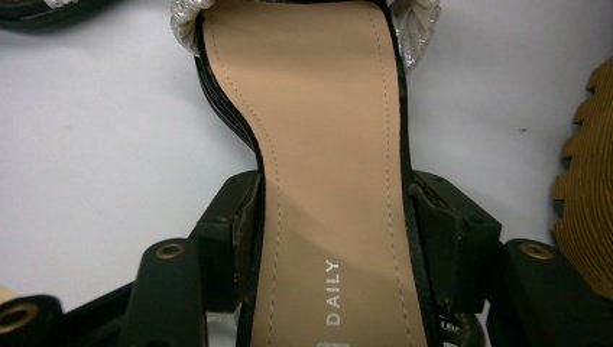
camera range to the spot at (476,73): 6 inches
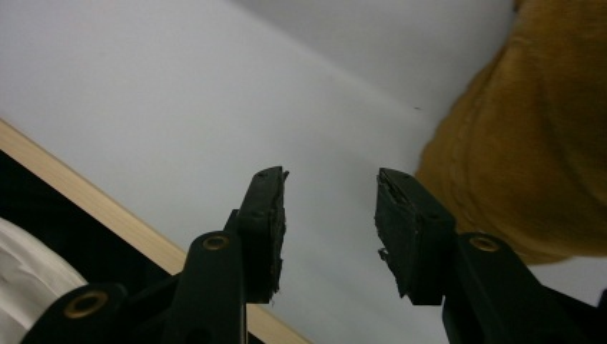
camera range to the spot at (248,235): 3 inches
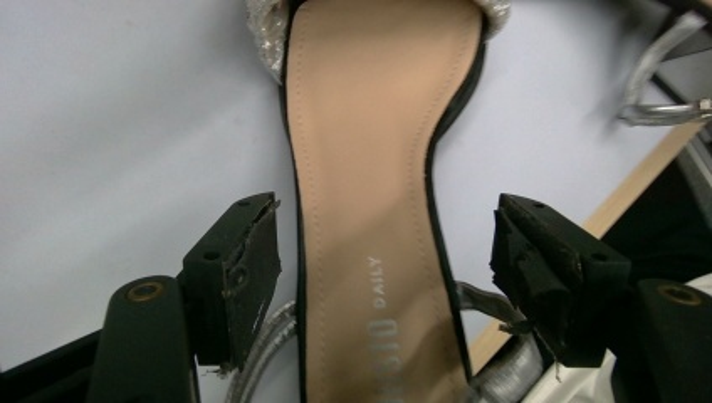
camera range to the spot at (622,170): 8 inches
